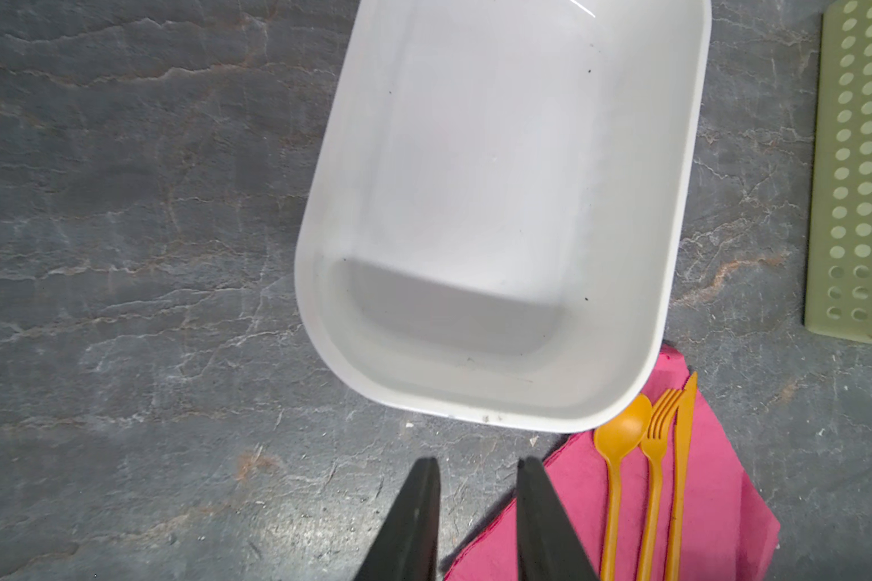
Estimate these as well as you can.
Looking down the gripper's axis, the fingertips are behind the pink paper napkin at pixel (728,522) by 10.5 centimeters.
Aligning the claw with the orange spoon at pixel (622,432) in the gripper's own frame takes 9.4 centimeters to the right and 10.6 centimeters down.
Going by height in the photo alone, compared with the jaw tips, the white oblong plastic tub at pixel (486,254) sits higher.
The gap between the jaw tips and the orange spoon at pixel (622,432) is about 17.7 centimeters.
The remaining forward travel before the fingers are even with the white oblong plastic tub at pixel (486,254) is 13.9 centimeters.
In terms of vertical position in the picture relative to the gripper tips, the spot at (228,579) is further down.
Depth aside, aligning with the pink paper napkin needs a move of 18.5 centimeters to the right and 19.3 centimeters down.
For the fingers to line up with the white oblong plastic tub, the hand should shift 0.9 centimeters to the right.
